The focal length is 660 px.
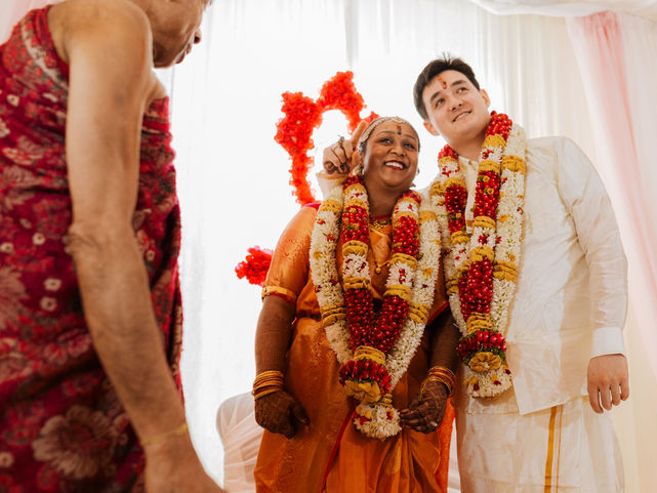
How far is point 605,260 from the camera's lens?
2.00 metres

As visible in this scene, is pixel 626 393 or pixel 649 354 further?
pixel 649 354

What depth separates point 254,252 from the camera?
9.59ft

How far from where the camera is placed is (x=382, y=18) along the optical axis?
3841 mm

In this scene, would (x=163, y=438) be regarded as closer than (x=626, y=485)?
Yes

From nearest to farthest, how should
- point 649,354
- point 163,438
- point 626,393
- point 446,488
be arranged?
point 163,438 → point 626,393 → point 446,488 → point 649,354

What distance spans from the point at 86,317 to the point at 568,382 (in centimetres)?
149

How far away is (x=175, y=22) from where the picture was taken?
3.93ft

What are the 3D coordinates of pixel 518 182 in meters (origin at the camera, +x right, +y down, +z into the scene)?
(0.64, -0.21, 2.18)

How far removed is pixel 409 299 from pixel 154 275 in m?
1.17

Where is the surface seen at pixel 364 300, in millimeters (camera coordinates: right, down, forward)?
(117, 173, 2126)

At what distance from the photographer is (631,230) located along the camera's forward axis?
3722 mm

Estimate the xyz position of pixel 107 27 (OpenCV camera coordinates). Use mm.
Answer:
(-317, -318, 1001)

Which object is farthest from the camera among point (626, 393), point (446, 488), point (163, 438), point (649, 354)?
point (649, 354)

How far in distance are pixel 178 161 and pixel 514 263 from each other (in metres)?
1.93

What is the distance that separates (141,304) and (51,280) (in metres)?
0.14

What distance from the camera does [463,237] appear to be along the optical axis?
2.22m

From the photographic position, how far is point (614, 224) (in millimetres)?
2028

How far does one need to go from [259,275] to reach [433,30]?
197 cm

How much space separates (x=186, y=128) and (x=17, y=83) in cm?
243

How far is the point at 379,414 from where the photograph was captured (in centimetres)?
200

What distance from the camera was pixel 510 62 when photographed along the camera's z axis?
4028mm
